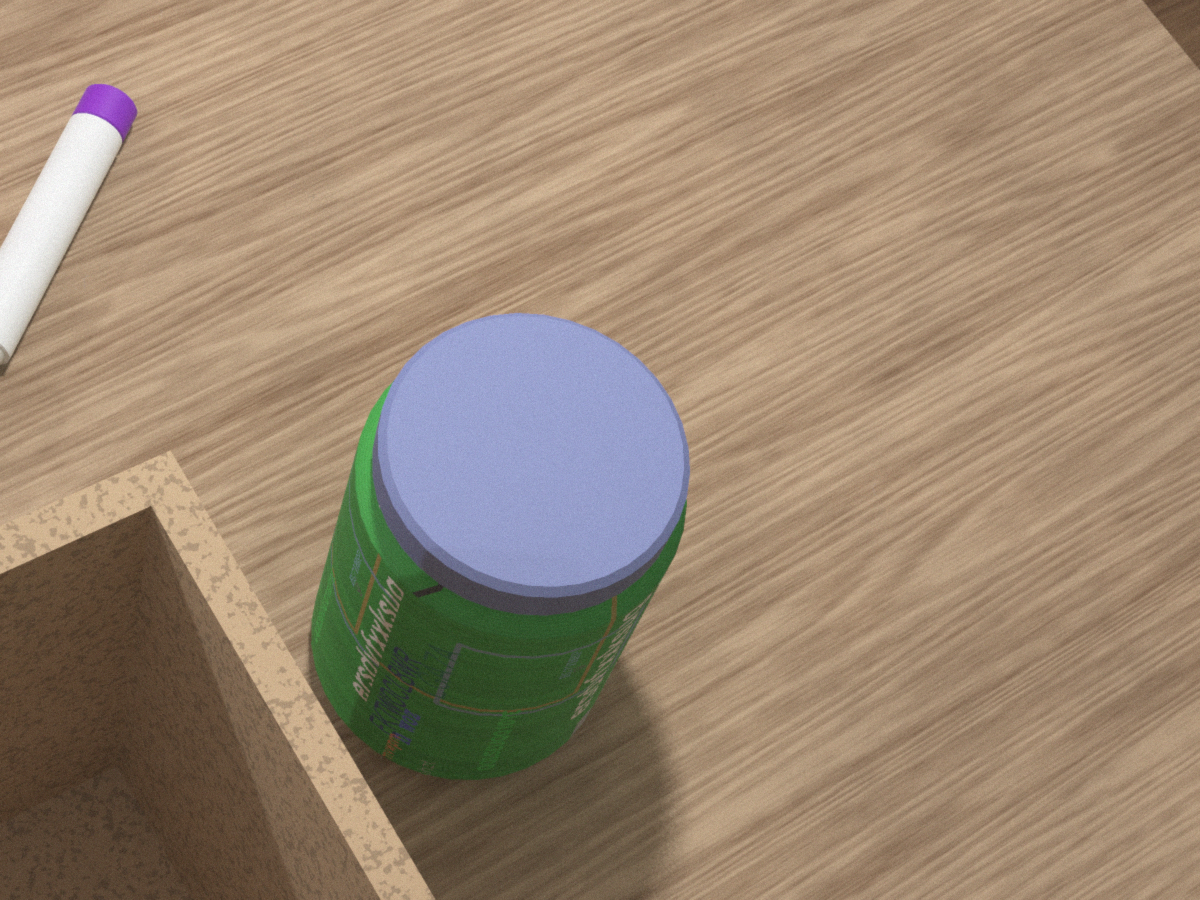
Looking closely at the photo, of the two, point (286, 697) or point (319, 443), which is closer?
point (286, 697)

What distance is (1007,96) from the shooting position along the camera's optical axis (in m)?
0.913

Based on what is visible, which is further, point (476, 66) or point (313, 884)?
point (476, 66)

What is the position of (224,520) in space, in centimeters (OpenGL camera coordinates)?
(-10.9, -2.0, -78.5)

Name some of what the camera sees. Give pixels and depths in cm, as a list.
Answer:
- jar (497, 544): 65.6 cm

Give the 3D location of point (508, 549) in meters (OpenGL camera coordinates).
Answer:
(-0.022, -0.024, -0.656)

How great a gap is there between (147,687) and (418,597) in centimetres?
7.1

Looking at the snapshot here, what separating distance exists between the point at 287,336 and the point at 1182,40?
1.314m

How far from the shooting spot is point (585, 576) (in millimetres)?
657

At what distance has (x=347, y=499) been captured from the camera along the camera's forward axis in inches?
27.32

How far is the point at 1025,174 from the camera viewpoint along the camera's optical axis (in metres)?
0.899

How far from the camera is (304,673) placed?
769 millimetres

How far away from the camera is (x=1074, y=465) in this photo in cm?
85.2

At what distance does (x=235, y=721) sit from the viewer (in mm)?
611

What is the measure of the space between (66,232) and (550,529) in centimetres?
21.9

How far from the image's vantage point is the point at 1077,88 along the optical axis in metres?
0.920

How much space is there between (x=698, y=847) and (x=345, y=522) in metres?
0.152

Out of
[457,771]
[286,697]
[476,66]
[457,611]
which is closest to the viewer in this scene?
[286,697]
